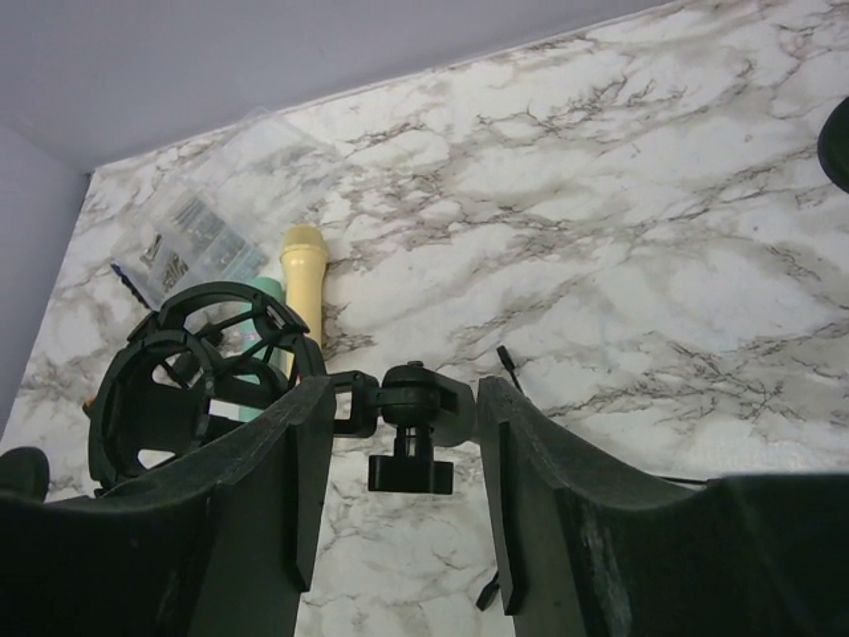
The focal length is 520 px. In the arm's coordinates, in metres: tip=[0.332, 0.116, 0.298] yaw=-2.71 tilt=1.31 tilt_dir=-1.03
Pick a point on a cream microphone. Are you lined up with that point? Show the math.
Cream microphone: pixel (305, 251)
Spot straight below the gripper: (406, 390)
Offset right in the image ≈ -0.221 m
Offset up in the image ≈ 0.236 m
Image right, in the arm's axes = (cos(yaw), sin(yaw)) = (cos(-2.71), sin(-2.71)) = (-0.908, -0.418)
Image up, in the arm's axes = (-sin(yaw), cos(yaw)) = (0.418, -0.908)
Move = offset right * image right + offset up * image up = -0.221 * (-0.908, -0.418) + 0.236 * (0.418, -0.908) = (0.299, -0.122) m
Target = tip + move = (0.332, 0.116) + (0.299, -0.122) = (0.631, -0.006) m
Length of the move = sqrt(0.299^2 + (-0.122)^2) = 0.323 m
Lined up (within 0.02 m)? 0.323 >= 0.02, so no
